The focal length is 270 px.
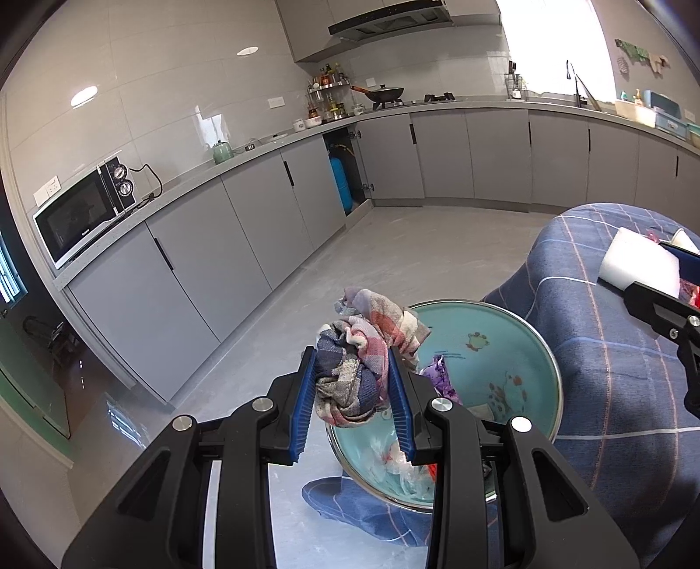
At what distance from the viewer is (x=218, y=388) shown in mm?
1038

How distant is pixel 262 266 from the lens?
131.0cm

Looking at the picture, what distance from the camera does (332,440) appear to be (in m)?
0.198

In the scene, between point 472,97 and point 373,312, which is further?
point 472,97

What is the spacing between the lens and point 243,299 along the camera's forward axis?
1.236 m

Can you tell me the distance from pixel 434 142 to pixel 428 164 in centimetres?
17.7

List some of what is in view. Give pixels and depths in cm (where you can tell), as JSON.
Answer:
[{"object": "teal basin", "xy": [521, 346], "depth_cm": 24.1}, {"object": "crumpled plaid cloth", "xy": [361, 368], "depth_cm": 10.8}, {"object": "sponge", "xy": [637, 263]}]

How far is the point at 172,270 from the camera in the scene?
895 mm

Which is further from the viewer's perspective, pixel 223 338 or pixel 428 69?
pixel 428 69

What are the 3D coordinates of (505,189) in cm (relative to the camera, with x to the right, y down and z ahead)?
(106.2, -67.4, 155.5)

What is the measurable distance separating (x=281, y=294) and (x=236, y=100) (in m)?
1.452

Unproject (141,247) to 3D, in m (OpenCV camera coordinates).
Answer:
(-0.768, -0.150, 0.768)

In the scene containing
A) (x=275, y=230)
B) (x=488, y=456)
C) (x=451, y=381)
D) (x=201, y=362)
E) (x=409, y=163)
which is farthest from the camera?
(x=409, y=163)

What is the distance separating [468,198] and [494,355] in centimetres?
176.2

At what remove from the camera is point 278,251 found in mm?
1379

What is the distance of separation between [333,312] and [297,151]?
2.991 ft

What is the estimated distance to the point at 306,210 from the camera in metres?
1.507

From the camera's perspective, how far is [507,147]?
135.5 centimetres
